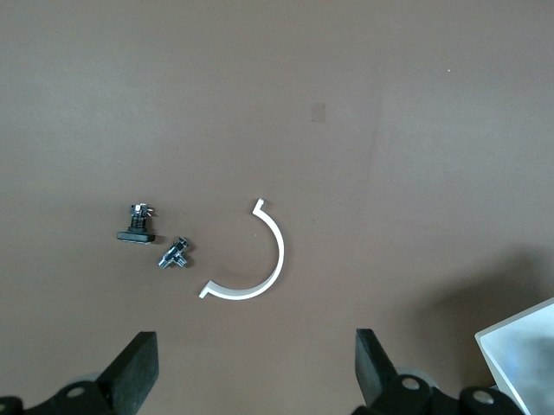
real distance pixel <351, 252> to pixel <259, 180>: 196 mm.
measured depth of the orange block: Orange block not found.
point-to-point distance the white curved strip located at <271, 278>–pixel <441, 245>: 289 mm.
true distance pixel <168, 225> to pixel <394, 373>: 504 mm.
